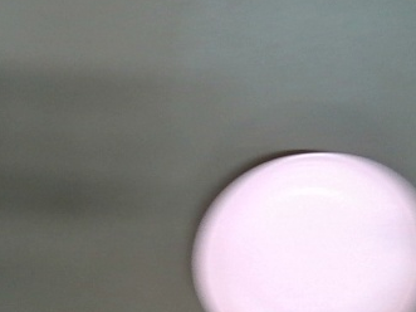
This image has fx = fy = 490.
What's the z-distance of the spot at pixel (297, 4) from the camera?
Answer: About 40.4 cm.
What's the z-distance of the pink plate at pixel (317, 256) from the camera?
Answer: About 44.2 cm.
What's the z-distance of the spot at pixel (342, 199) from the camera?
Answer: About 43.2 cm.
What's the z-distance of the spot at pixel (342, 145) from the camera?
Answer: About 42.7 cm.
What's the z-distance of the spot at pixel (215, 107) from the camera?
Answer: About 42.0 cm.
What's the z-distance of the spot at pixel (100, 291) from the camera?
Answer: About 45.3 cm.
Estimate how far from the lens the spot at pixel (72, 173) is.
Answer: About 43.0 cm.
